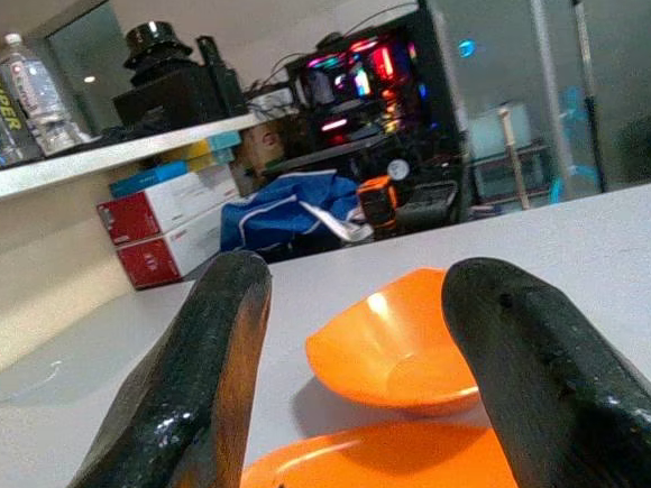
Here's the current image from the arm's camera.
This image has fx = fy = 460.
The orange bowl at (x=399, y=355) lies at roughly 40 cm from the camera.
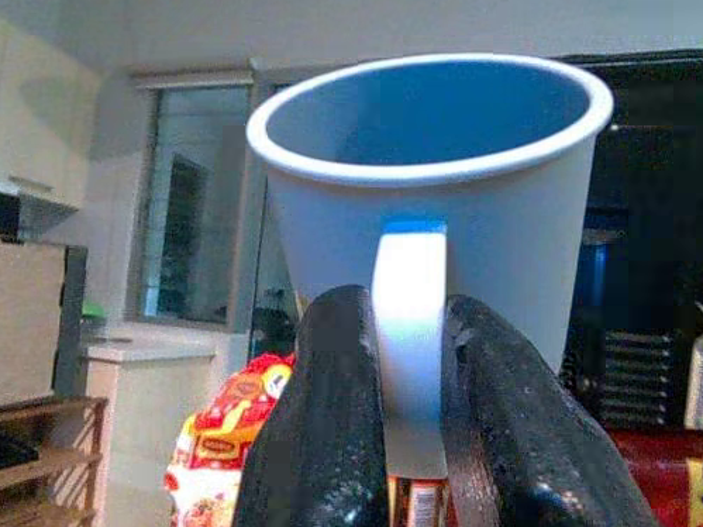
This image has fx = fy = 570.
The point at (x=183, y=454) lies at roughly 37 cm from the camera.
